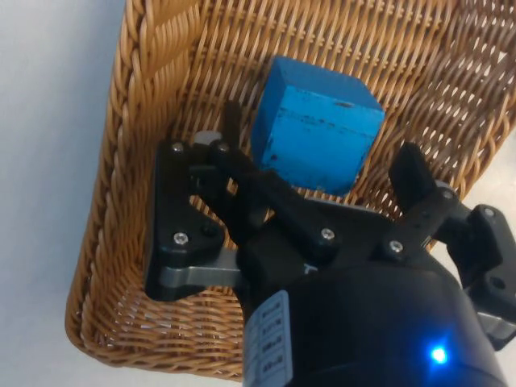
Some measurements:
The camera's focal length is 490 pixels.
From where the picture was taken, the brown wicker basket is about 0.272 m away.
